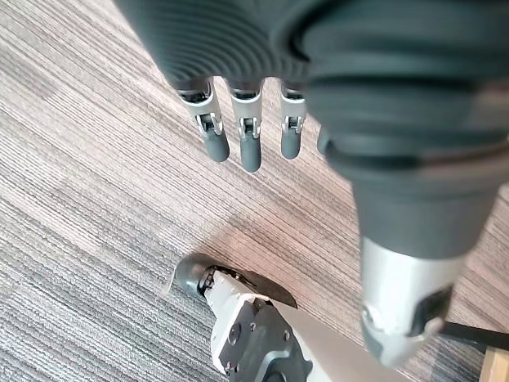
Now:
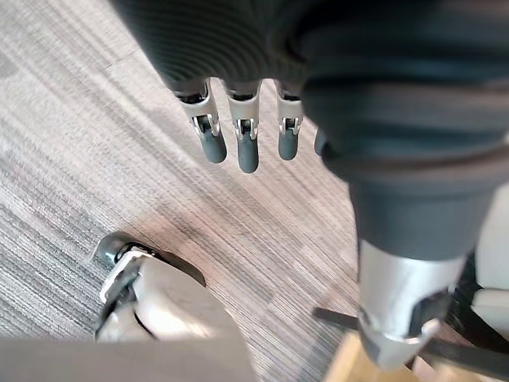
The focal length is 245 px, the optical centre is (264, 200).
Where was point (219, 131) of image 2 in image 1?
on the gripper
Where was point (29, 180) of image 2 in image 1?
[91, 208]
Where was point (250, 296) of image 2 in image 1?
[348, 310]
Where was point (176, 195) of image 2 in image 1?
[245, 201]
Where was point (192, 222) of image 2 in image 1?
[268, 231]
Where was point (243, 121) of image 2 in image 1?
on the gripper
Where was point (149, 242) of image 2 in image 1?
[228, 261]
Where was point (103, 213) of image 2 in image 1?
[174, 234]
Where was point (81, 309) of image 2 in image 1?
[167, 349]
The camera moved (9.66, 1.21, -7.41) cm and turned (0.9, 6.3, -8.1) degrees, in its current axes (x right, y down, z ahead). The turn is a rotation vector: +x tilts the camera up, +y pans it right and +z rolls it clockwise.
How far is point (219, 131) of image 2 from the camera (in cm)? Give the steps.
Match in image 1: it moves with the camera, so can't triangulate
Depth ≈ 15.3 cm
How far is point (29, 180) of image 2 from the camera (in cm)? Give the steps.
Match in image 1: (91, 208)
Lens distortion: small
Without the rotation = (91, 208) rotated by (-0.9, -6.3, 8.1) degrees = (48, 184)
Disparity in x = 48 - 29 = 19 px
Pixels from centre = 48 - 264 = -216 px
Depth = (focal length · move right - pixels from centre · move ahead) / disparity = (245 · 9.66 - (-216) · (-7.41)) / 19 = (2366.7 - 1600.56) / 19 = 766.14 / 19 = 40.3 cm
